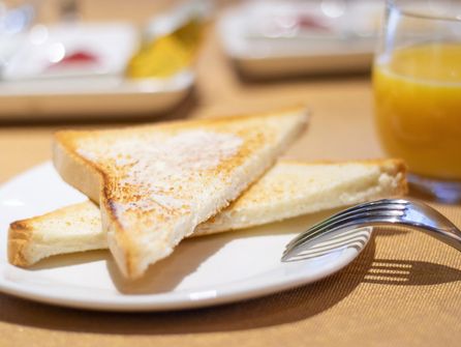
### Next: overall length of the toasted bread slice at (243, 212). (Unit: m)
0.145 m

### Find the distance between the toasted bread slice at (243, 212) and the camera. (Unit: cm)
39.2 cm

